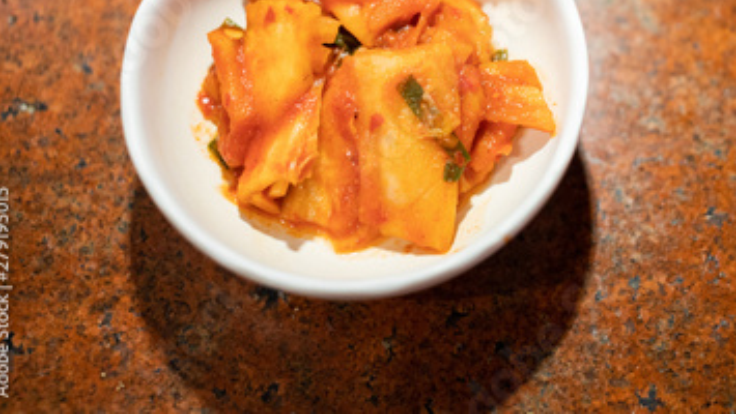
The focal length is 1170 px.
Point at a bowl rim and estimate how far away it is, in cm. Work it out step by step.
Location: (345, 282)
Endpoints: (121, 96), (585, 100)
Size in the image = √((585 - 121)² + (100 - 96)²) = 464 px
Physical size ≈ 11.0 cm
Distance = focal length × physical size / size in the image = 1170 × 11.0 / 464 = 27.7 cm
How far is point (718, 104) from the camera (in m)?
0.354
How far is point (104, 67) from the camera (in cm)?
34.9
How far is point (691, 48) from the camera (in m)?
0.360
